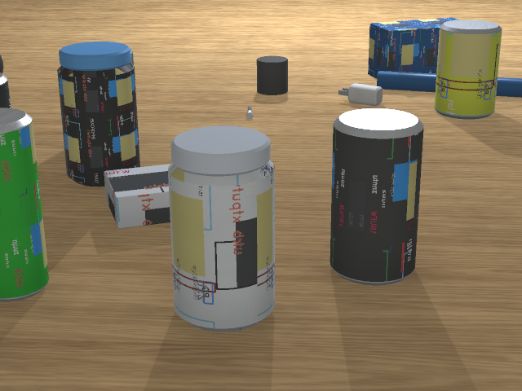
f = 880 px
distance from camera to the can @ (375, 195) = 63.1 cm.
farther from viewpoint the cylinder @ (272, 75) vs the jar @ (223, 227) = The cylinder.
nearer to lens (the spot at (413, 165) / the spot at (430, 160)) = The spot at (413, 165).
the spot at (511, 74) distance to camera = 129.2 cm.
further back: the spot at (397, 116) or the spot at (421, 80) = The spot at (421, 80).
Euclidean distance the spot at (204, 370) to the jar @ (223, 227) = 9.1 cm.
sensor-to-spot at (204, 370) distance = 55.4 cm.
